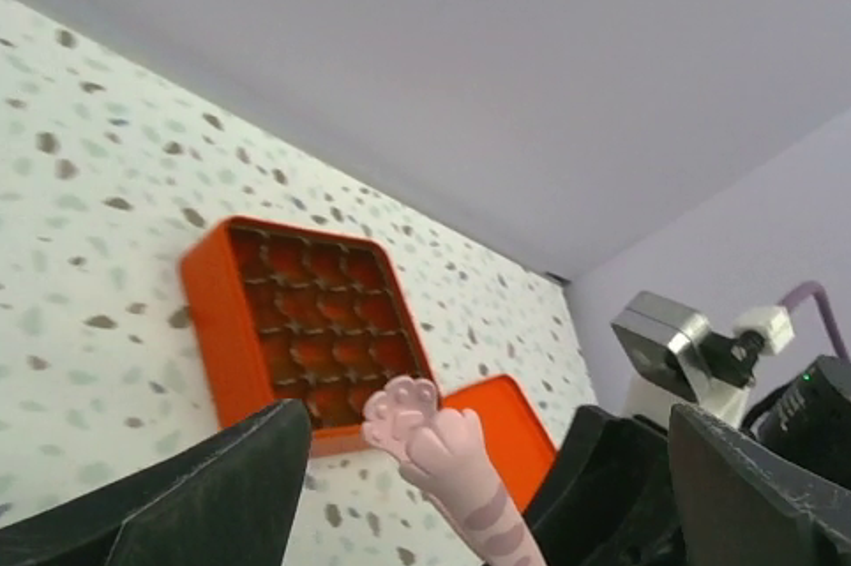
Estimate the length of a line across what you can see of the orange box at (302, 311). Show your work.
Physical size ≈ 19.2 cm
Edges: (280, 225), (339, 452)
Size in the image = √((339 - 280)² + (452 - 225)²) = 235 px
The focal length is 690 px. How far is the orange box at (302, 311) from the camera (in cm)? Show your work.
Depth = focal length · physical size / size in the image = 690 · 19.2 / 235 = 56.4 cm
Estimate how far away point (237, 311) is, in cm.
48.7
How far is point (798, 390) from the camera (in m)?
0.333
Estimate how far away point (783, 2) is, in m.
0.754
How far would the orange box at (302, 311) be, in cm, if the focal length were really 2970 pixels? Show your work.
Depth = focal length · physical size / size in the image = 2970 · 19.2 / 235 = 242.7 cm
